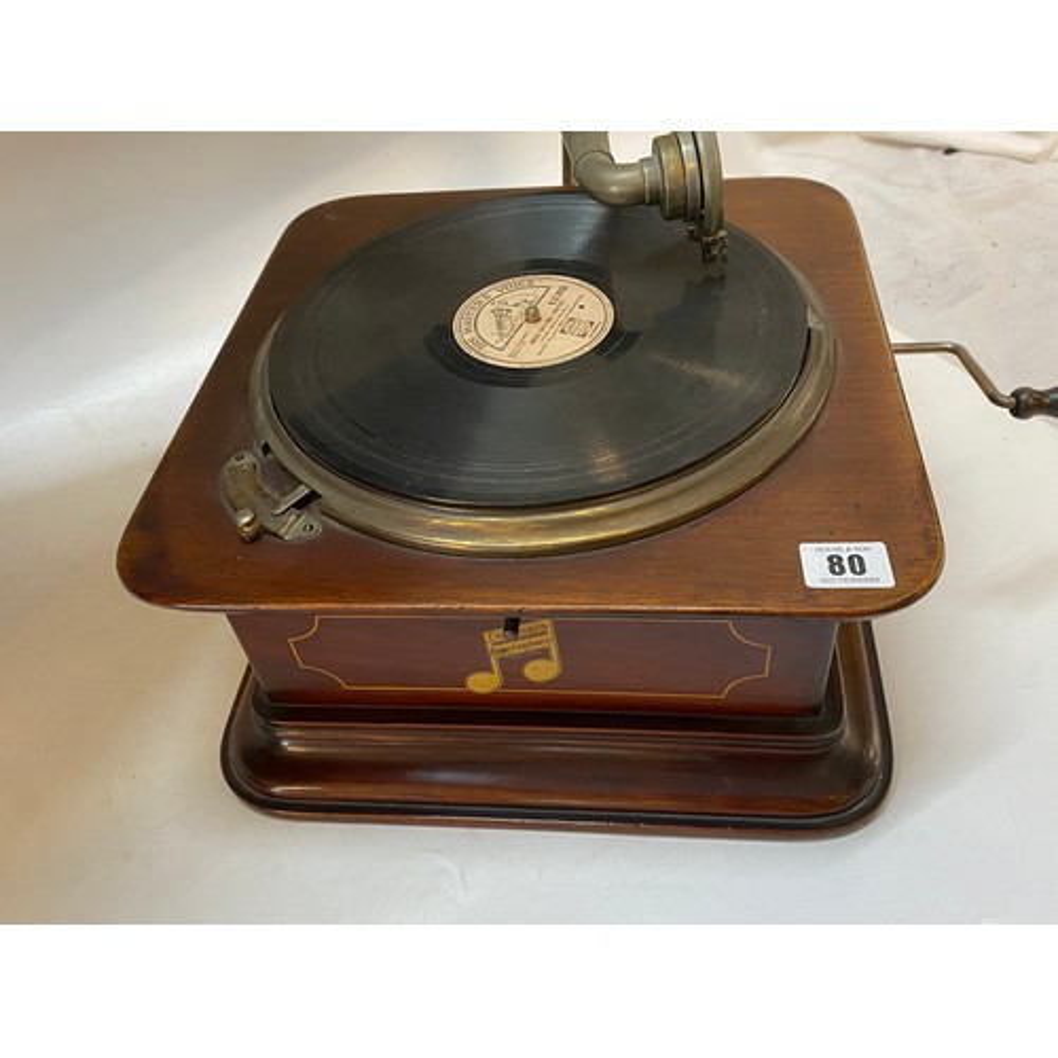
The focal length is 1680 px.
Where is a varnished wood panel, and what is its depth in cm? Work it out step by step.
Position in the image: (540, 661)
Endpoints: (248, 657), (828, 669)
Span in the image = √((828 − 248)² + (669 − 657)²) = 580 px
Physical span ≈ 25.1 cm
Depth = focal length × physical span ÷ span in the image = 1680 × 25.1 ÷ 580 = 72.7 cm
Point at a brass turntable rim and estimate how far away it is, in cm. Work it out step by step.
Position in the image: (576, 515)
Endpoints: (322, 511), (805, 434)
Span in the image = √((805 − 322)² + (511 − 434)²) = 489 px
Physical span ≈ 19.9 cm
Depth = focal length × physical span ÷ span in the image = 1680 × 19.9 ÷ 489 = 68.4 cm
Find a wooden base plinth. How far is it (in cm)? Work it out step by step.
Position in the image: (578, 762)
Endpoints: (223, 762), (889, 762)
Span in the image = 889 − 223 = 666 px
Physical span ≈ 30.0 cm
Depth = focal length × physical span ÷ span in the image = 1680 × 30.0 ÷ 666 = 75.7 cm
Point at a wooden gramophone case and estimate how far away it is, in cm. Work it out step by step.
Position in the image: (570, 635)
Endpoints: (132, 591), (938, 572)
Span in the image = √((938 − 132)² + (591 − 572)²) = 806 px
Physical span ≈ 35.3 cm
Depth = focal length × physical span ÷ span in the image = 1680 × 35.3 ÷ 806 = 73.6 cm
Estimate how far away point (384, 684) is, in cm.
74.8
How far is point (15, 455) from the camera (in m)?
1.00
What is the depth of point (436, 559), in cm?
68.0
